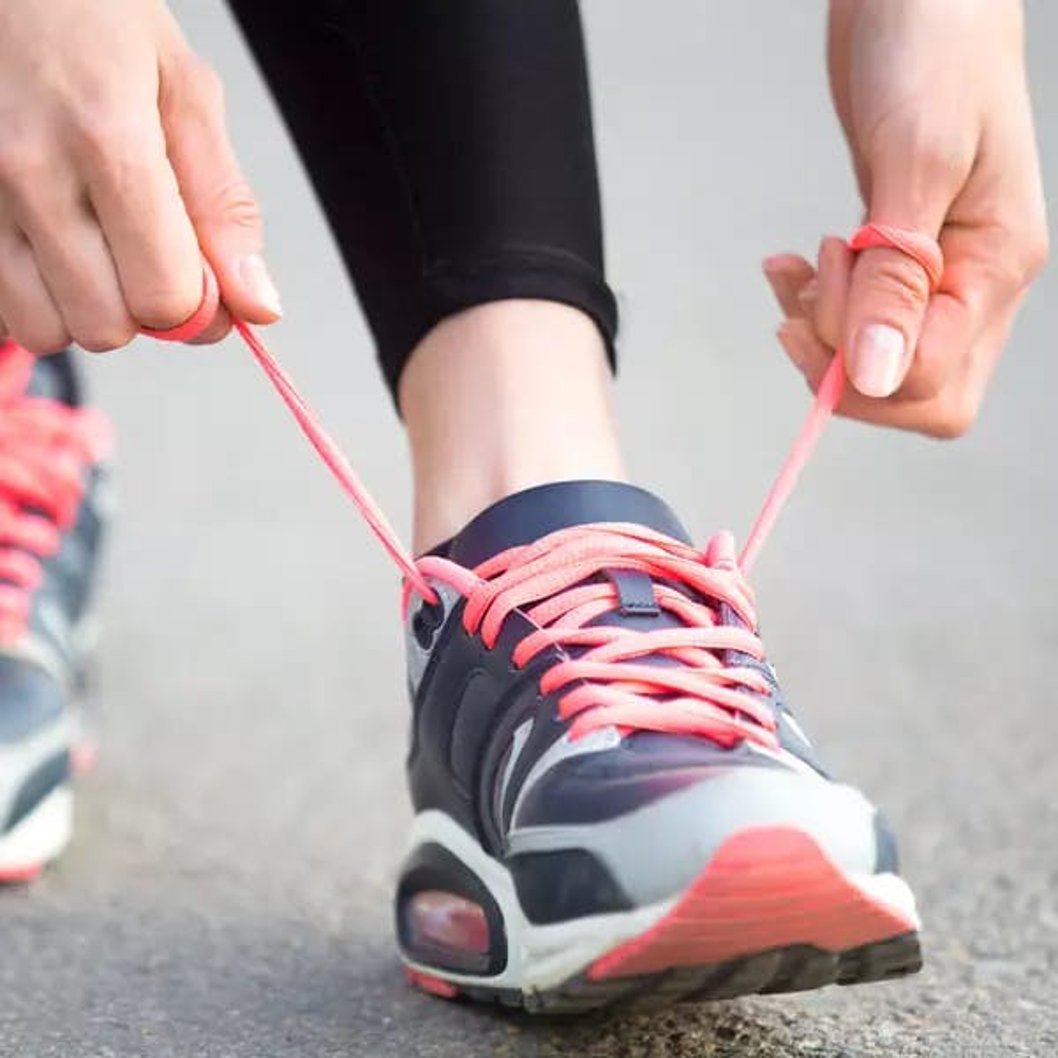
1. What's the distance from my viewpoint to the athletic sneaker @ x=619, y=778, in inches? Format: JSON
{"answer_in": 32.9}
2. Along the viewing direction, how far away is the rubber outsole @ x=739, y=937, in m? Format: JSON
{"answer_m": 0.783}
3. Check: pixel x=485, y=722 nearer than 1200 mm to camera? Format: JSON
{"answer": true}
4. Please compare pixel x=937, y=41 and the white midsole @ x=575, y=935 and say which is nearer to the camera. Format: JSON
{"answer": "white midsole @ x=575, y=935"}
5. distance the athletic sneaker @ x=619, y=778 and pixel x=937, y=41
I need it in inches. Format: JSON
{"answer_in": 11.0}
